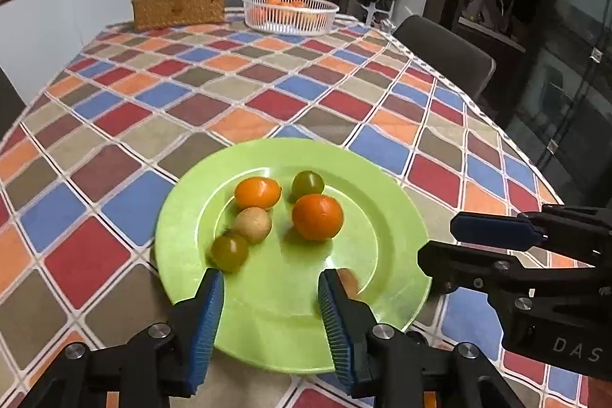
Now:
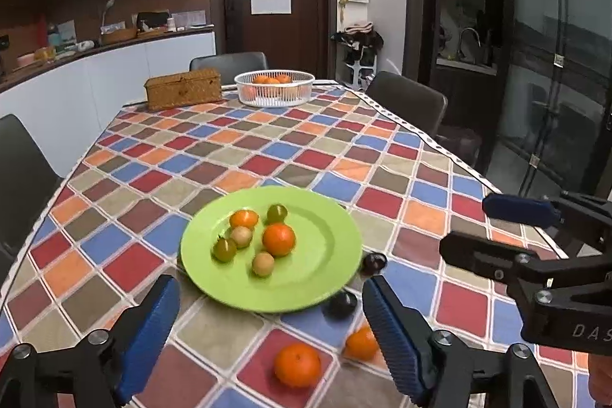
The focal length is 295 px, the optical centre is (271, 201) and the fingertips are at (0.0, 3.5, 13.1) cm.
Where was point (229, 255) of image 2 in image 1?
[236, 262]
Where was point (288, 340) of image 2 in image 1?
out of view
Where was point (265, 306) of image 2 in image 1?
[294, 359]
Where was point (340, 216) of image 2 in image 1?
[399, 198]
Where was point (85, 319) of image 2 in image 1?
[23, 346]
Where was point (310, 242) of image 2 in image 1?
[358, 237]
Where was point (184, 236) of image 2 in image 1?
[162, 214]
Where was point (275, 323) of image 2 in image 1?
[309, 380]
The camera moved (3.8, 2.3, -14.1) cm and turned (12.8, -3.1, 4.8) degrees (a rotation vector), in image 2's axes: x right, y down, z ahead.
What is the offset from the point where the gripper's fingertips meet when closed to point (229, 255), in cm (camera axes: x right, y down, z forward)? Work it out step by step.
In image 1: (236, 262)
Lens distortion: small
Without the rotation = (236, 262) rotated by (-12.8, 3.1, -4.8) degrees = (259, 337)
Disparity in y = 337 - 255 = 82 px
Pixels from centre = 337 - 201 = 136 px
Depth = (focal length * move down - pixels from centre * move ahead) / disparity = (295 * 2.3 - 136 * (-14.1)) / 82 = (678.5 - (-1917.6)) / 82 = 2596.1 / 82 = 31.7 cm
Right of the camera = (x - centre x) * depth / focal length = (229 - 271) * 31.7 / 295 = -4.5 cm
Down from the camera = (y - centre y) * depth / focal length = (255 - 201) * 31.7 / 295 = 5.8 cm
Offset = (right, down, depth) - fingertips = (-4.5, 5.8, 31.7) - (0.0, 3.5, 13.1) = (-4.5, 2.3, 18.6) cm
Is that point where the fingertips would close? no
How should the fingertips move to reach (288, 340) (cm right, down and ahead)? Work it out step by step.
In image 1: out of view, so can't triangulate
Depth ≈ 25.4 cm
Right of the camera ≈ 1.6 cm
Down from the camera ≈ 13.0 cm
Offset = (right, down, depth) - fingertips = (1.6, 13.0, 25.4) - (0.0, 3.5, 13.1) = (1.6, 9.5, 12.3) cm
Is that point where the fingertips would close? no
